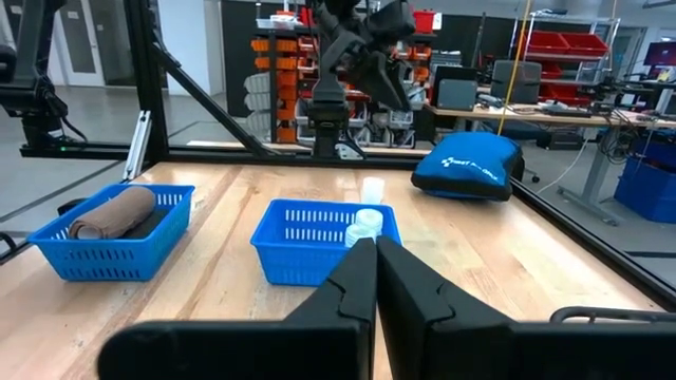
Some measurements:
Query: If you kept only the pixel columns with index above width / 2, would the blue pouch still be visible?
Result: yes
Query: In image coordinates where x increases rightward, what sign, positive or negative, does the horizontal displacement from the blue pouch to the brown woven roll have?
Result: negative
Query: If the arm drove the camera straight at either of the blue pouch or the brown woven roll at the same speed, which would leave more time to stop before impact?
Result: the blue pouch
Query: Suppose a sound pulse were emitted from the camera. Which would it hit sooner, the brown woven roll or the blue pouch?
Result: the brown woven roll
